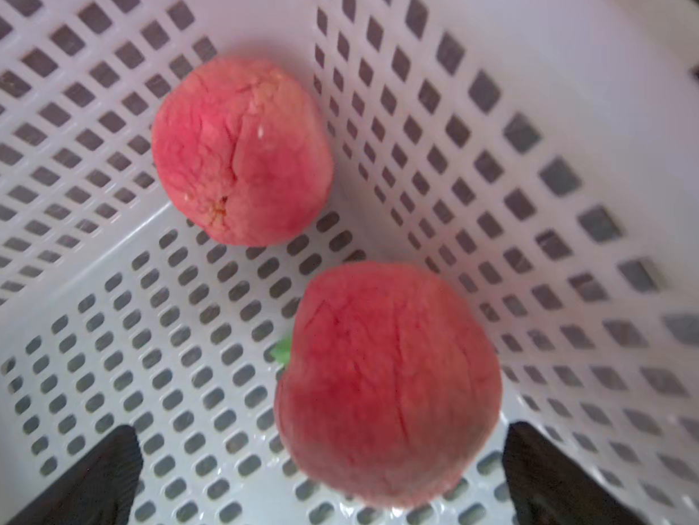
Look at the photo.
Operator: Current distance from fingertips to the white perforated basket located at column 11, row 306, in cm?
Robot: 16 cm
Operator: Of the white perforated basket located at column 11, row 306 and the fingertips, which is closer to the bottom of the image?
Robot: the fingertips
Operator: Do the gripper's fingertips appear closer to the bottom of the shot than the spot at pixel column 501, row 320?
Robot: yes
